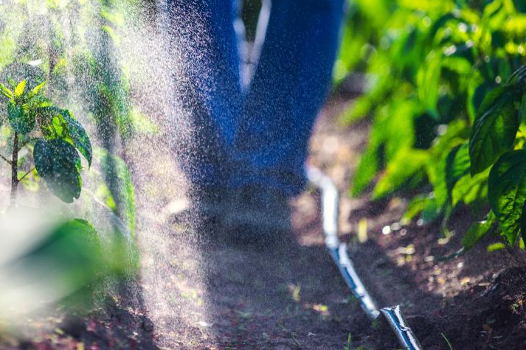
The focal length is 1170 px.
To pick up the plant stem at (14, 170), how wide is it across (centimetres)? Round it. 1 cm
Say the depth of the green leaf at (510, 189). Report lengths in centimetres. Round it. 151 cm
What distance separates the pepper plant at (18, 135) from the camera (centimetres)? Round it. 156 cm
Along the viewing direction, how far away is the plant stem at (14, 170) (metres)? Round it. 1.55 m
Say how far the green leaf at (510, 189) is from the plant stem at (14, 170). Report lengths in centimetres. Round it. 65 cm
